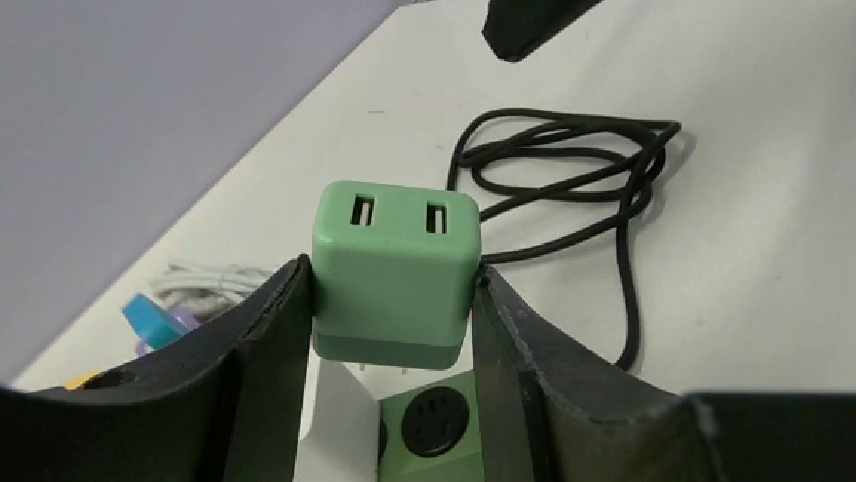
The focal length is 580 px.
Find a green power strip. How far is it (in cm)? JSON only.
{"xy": [410, 478], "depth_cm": 27.6}
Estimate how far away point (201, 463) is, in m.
0.071
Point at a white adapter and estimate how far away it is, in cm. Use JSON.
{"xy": [337, 453], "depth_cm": 25.3}
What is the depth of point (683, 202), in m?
0.352
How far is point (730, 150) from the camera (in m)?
0.364
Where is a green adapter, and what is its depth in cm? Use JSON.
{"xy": [396, 249], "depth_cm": 13.2}
